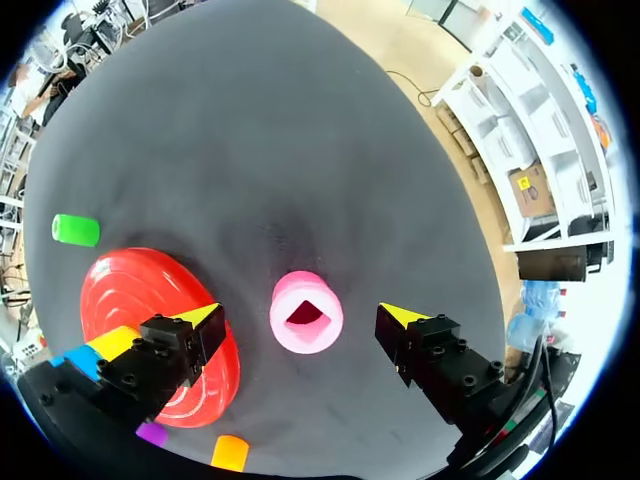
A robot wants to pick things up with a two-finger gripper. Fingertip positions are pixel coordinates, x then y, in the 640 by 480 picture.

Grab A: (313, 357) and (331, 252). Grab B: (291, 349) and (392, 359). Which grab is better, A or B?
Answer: A

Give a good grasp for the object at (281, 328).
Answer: [[257, 313], [349, 295]]

